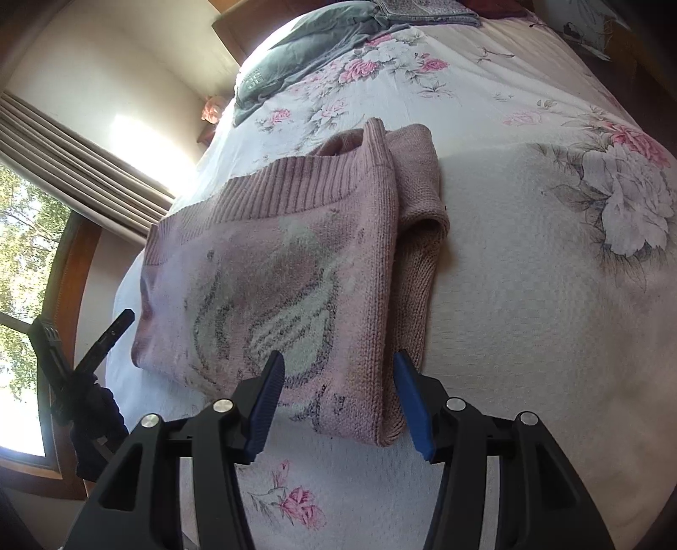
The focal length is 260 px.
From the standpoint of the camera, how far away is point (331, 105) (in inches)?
23.99

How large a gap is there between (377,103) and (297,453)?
67.2 cm

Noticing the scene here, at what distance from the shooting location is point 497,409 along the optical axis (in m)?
0.105

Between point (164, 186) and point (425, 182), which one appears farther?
point (164, 186)

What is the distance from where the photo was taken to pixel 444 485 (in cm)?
4.7

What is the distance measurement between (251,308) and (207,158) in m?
0.941

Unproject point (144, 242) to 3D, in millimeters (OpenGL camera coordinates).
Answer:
(-953, 221, -1002)

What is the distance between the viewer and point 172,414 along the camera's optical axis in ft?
0.841

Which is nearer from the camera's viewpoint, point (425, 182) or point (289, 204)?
point (425, 182)

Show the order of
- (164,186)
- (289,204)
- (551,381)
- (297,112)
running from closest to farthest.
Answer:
(551,381) → (289,204) → (297,112) → (164,186)

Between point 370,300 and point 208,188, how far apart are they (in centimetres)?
75.6

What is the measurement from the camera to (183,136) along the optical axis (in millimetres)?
1302

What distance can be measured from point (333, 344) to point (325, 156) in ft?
0.600

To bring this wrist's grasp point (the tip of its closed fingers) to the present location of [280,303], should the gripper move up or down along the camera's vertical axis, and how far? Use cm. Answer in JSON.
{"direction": "up", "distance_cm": 2.4}

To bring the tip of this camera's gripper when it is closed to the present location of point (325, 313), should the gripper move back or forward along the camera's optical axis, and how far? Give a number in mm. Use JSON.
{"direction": "forward", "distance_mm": 33}

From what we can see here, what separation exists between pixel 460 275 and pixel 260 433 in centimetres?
13.5

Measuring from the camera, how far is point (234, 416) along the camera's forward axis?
0.232ft

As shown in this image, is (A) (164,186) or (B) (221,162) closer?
(B) (221,162)

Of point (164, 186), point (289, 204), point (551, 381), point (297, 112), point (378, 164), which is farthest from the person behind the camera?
point (164, 186)

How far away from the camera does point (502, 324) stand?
0.122 meters

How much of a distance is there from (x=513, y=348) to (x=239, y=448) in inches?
5.29

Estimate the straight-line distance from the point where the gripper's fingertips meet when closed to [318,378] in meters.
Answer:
0.026

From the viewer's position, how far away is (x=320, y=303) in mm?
168

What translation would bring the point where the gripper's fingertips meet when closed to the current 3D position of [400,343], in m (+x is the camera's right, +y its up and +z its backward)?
(0.033, 0.006, -0.009)

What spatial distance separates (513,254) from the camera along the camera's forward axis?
13.7cm

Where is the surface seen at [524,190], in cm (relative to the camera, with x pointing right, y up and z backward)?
(14.4, 7.5, -15.4)

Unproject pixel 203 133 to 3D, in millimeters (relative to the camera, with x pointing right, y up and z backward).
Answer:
(-966, 1101, -1426)
